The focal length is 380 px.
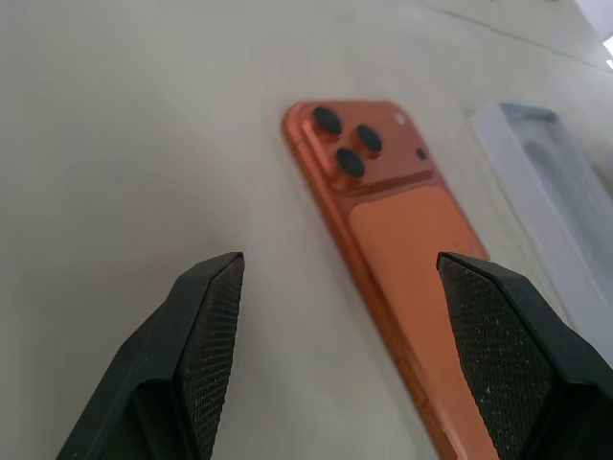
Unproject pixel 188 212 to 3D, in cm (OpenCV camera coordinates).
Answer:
(-3.5, -0.6, 11.2)

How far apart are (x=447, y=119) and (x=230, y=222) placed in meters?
0.17

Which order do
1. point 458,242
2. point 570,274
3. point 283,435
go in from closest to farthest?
point 283,435 < point 458,242 < point 570,274

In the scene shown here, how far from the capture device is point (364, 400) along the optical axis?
0.12 m

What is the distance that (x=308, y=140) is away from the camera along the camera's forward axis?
14.6 centimetres

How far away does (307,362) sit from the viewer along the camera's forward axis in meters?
0.11

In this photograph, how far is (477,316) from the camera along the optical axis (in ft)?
0.26

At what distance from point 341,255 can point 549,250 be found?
0.16 metres

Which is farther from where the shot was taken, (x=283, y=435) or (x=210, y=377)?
(x=283, y=435)

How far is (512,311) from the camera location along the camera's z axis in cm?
6.8

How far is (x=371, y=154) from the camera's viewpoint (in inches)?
6.13

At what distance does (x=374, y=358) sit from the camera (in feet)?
0.41

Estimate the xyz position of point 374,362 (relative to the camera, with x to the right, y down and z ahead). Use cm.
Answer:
(2.2, 4.4, 12.6)

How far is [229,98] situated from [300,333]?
0.09m

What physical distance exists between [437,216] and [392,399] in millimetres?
83

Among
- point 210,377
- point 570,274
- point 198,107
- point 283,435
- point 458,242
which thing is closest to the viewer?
point 210,377

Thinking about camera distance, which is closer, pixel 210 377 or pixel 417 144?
pixel 210 377

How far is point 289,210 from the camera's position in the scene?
0.14 meters

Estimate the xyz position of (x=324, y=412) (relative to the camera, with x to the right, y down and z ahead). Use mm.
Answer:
(5, 52, 108)

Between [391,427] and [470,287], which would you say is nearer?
[470,287]

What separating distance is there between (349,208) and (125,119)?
0.264ft

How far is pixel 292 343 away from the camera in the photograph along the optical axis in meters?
0.11

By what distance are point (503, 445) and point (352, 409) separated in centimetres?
5.2
